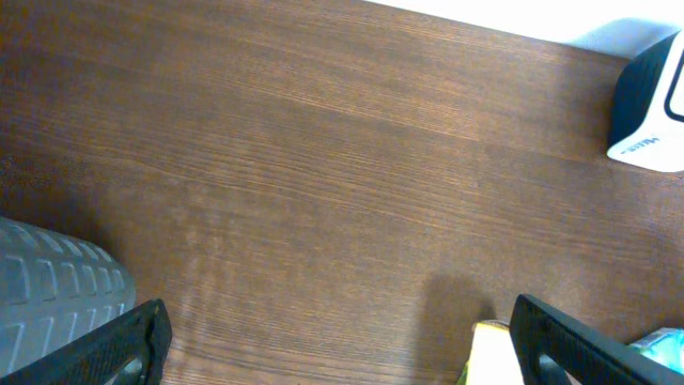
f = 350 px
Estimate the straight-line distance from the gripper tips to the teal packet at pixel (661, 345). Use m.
approx. 0.412 m
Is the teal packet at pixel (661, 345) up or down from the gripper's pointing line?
down
